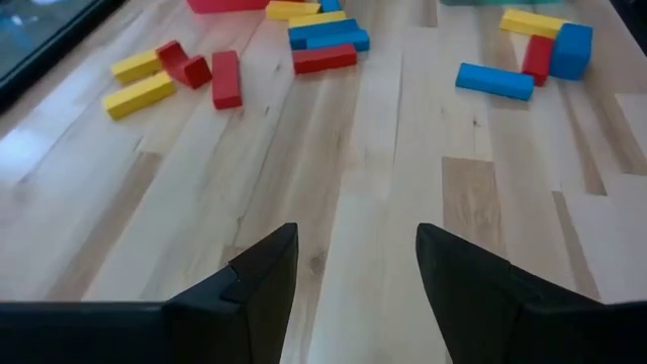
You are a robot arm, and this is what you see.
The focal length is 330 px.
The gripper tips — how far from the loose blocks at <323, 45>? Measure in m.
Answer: The loose blocks at <323, 45> is 0.341 meters away.
